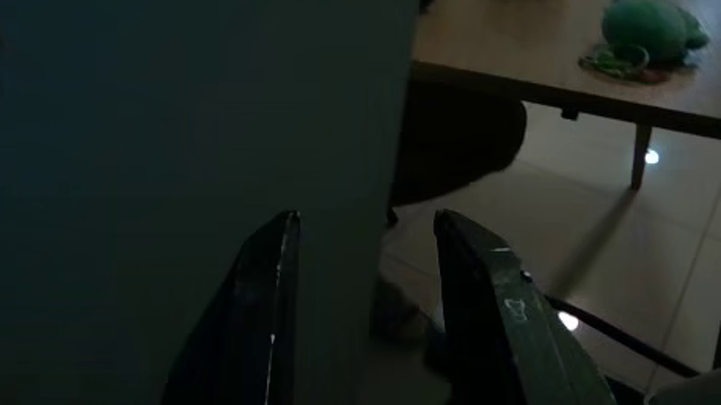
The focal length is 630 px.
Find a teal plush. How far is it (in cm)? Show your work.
Pixel: (652, 24)
Edges: (607, 9), (698, 48)
Size in the image = √((698 - 607)² + (48 - 9)²) = 99 px
Actual size ≈ 8.6 cm
Depth = focal length · actual size / size in the image = 630 · 8.6 / 99 = 54.7 cm
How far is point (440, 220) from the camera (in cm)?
10.7
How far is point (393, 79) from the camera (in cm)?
47.9
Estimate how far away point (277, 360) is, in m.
0.08
